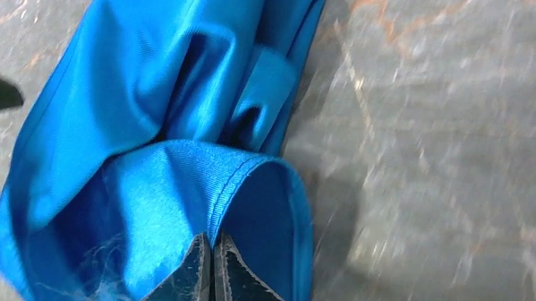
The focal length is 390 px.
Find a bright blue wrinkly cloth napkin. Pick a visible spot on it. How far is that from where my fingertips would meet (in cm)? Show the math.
Where the fingertips would meet: pixel (214, 242), depth ≈ 15.0 cm
Bright blue wrinkly cloth napkin: pixel (148, 167), depth ≈ 17.4 cm
Forward = object depth - fingertip depth = 17.4 - 15.0 = 2.4 cm
Right of the fingertips ≈ -3.0 cm
Down from the fingertips ≈ -3.0 cm
Distance = √(forward² + right² + down²) = √(2.4² + (-3.0)² + (-3.0)²) = 4.9 cm
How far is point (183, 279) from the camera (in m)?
0.097
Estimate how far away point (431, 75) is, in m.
0.148
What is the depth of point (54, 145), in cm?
19.7
